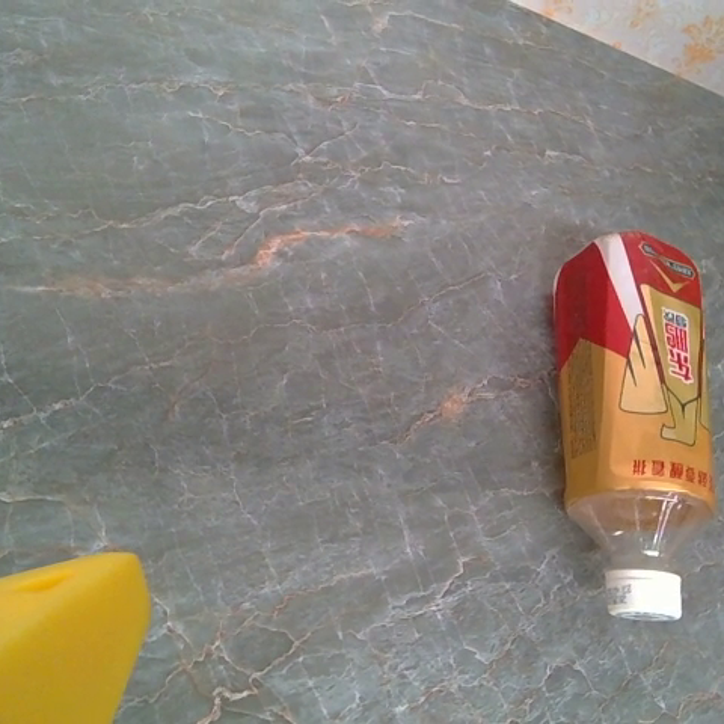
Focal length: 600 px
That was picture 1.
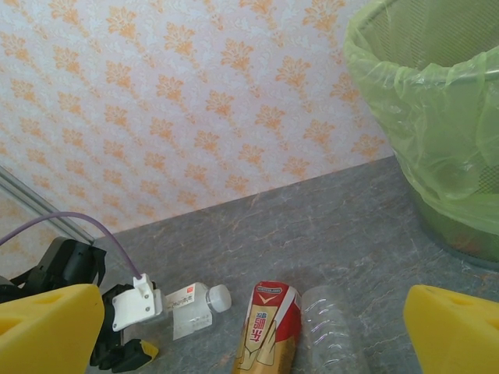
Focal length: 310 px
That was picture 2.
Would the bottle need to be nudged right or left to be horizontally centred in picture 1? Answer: left
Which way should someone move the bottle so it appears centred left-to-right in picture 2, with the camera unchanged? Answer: left
